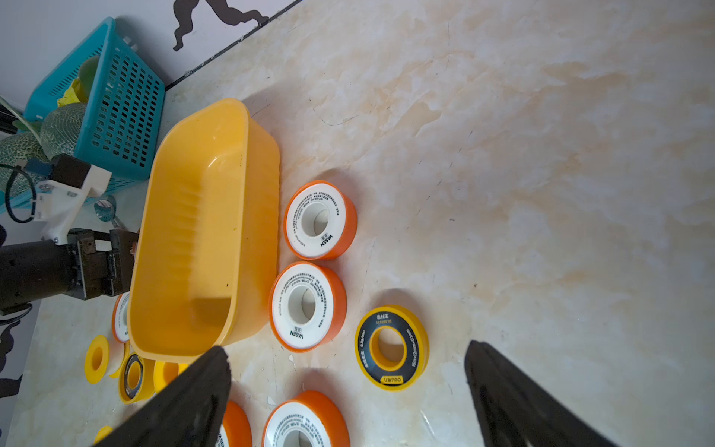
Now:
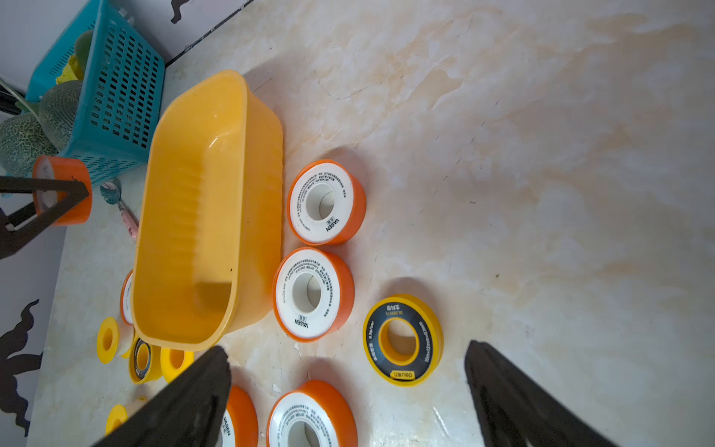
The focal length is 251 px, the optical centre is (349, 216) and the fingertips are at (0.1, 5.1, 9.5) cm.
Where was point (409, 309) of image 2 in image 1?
[397, 318]
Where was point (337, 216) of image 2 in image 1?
[331, 232]
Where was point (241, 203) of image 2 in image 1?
[241, 220]
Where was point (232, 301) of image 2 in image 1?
[232, 312]
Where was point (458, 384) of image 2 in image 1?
[443, 388]
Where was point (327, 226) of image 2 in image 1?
[321, 241]
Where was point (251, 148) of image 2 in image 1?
[251, 169]
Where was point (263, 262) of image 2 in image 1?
[260, 276]
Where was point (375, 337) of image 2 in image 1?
[366, 345]
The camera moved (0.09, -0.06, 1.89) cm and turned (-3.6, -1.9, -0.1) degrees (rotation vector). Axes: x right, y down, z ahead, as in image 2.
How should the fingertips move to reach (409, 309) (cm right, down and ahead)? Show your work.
Same point in image 1: (397, 318)
Lens distortion: small
Without the rotation = (397, 318) rotated by (3.6, 1.9, 0.1) degrees = (404, 301)
Shift in y = 301 - 309 = -8 px, too small to triangulate
Depth by eye ≈ 17.8 cm
Right of the camera ≈ 4.3 cm
Down from the camera ≈ 6.2 cm
Offset = (right, down, depth) - fingertips = (4.3, 6.2, 17.8) - (0.1, 5.1, 9.5) = (4.2, 1.1, 8.3) cm
Is that point where the fingertips would close? no
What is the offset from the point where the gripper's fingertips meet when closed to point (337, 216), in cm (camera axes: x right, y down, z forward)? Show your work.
Same point in image 1: (331, 232)
Lens distortion: small
Without the rotation = (331, 232) rotated by (3.6, 1.9, 0.1) degrees = (339, 216)
Shift in x = 339 - 337 = 2 px, too small to triangulate
Depth by eye ≈ 21.2 cm
Right of the camera = (x - centre x) * depth / focal length = (337 - 349) * 21.2 / 251 = -1.0 cm
Down from the camera = (y - centre y) * depth / focal length = (216 - 216) * 21.2 / 251 = 0.0 cm
Offset = (right, down, depth) - fingertips = (-1.0, 0.0, 21.2) - (0.1, 5.1, 9.5) = (-1.1, -5.1, 11.7) cm
Is that point where the fingertips would close? no
